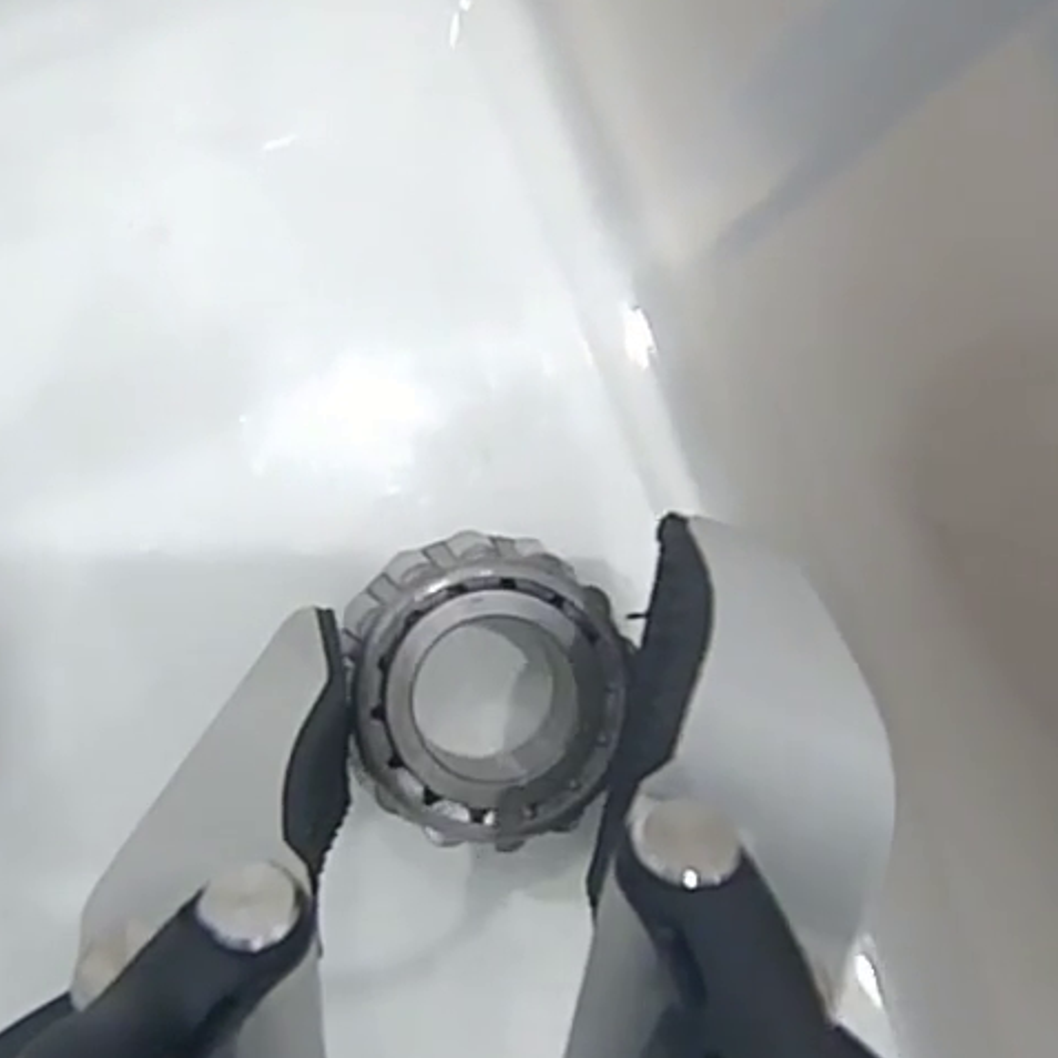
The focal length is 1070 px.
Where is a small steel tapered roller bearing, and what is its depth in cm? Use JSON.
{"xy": [477, 710], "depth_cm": 13.7}
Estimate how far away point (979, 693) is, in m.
0.104
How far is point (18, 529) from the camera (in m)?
0.132
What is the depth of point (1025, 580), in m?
0.091
